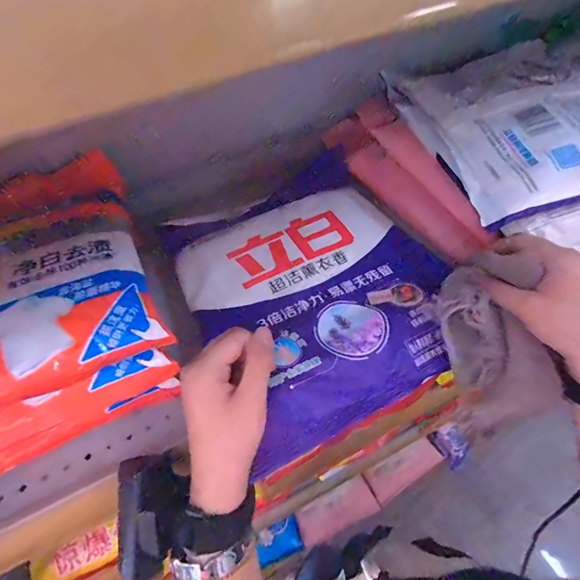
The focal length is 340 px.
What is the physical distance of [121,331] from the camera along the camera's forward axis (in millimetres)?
249

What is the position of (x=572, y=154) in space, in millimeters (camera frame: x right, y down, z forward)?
(252, -121, 303)

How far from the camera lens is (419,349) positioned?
0.29 meters

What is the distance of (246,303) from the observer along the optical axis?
329 mm

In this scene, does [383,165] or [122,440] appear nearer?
[122,440]

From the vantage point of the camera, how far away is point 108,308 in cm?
25.8

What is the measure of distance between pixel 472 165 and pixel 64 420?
1.388 ft

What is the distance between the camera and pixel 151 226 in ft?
1.24

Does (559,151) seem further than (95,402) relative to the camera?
Yes

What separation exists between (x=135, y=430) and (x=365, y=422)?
0.20 metres

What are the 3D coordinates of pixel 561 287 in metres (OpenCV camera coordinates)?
(0.205, -0.002, 0.257)

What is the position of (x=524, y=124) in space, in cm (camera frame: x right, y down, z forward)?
(22.6, -16.0, 32.8)

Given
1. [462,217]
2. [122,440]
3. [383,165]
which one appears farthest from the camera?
[383,165]

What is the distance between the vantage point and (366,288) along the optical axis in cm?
33.4

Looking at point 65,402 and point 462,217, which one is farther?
point 462,217

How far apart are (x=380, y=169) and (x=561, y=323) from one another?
0.23 meters

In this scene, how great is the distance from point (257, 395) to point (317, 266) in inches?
6.22

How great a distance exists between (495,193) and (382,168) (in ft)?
0.41

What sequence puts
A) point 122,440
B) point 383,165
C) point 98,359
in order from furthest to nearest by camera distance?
point 383,165
point 122,440
point 98,359

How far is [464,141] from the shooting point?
13.44 inches

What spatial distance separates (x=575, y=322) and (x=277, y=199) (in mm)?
313

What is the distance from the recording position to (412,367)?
0.29 metres

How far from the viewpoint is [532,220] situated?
1.026 feet
